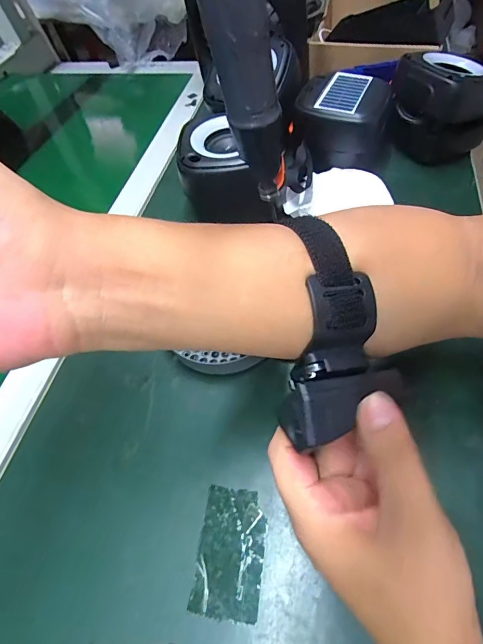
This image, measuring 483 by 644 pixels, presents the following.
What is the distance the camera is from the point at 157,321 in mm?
181

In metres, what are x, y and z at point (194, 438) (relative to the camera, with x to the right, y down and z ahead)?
(-0.032, 0.090, 0.320)

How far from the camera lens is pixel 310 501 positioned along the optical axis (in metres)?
0.196

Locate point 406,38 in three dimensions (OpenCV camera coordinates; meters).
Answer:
(0.240, -0.409, 0.505)

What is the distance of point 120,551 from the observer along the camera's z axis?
29.0 centimetres

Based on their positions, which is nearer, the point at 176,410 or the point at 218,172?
the point at 176,410

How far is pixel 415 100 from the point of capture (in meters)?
0.412

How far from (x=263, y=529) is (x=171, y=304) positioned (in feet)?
0.615

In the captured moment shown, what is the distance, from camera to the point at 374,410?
0.187m

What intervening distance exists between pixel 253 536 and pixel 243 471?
4.4cm

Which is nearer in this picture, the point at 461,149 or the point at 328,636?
the point at 328,636

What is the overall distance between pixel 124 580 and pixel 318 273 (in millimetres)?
240

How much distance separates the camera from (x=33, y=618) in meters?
0.277

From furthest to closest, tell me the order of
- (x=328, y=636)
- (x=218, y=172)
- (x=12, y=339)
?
(x=218, y=172) > (x=328, y=636) > (x=12, y=339)

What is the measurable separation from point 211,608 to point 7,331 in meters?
0.213

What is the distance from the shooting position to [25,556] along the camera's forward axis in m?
0.301

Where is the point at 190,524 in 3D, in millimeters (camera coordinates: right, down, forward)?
(-32, 141, 290)

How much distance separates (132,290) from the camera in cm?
17.3

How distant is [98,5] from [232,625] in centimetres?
109.9

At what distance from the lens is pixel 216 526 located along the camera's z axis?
28.3 centimetres

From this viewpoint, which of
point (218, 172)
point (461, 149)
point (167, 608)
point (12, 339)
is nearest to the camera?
point (12, 339)

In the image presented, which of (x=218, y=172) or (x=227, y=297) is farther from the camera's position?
(x=218, y=172)

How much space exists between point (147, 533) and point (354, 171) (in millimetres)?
413
